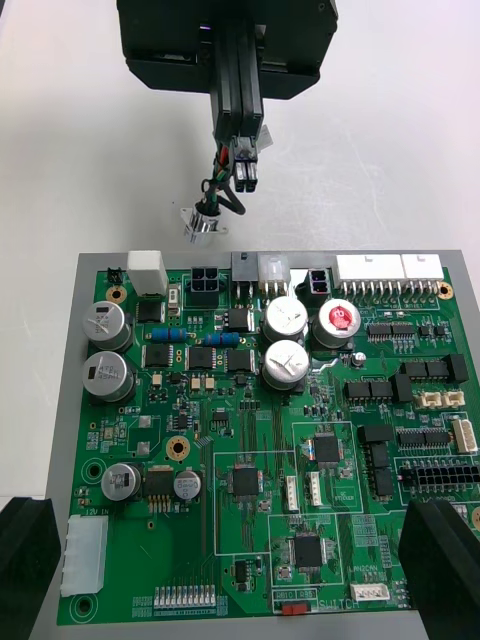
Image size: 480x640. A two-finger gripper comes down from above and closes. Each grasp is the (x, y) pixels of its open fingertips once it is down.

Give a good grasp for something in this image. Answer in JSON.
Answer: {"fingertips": [[66, 475], [243, 490]]}

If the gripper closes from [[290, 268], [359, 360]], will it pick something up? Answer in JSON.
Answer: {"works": true}

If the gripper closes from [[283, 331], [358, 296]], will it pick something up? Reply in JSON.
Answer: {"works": false, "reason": "blocked"}

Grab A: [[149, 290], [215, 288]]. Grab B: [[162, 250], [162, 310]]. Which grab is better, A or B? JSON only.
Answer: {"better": "B", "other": "finger_hits_object"}

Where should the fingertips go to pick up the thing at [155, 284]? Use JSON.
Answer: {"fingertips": [[123, 301], [172, 259]]}

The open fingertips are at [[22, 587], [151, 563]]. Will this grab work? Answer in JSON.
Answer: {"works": true}

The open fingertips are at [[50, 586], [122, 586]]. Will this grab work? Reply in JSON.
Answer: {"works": true}

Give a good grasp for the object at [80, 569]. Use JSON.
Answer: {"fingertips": [[38, 556], [137, 545]]}

